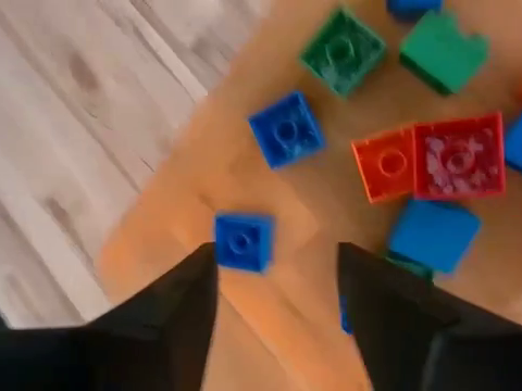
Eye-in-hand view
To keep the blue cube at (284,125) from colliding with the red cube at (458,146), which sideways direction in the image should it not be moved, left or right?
right
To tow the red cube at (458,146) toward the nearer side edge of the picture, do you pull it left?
no
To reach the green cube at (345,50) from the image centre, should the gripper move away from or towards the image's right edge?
towards
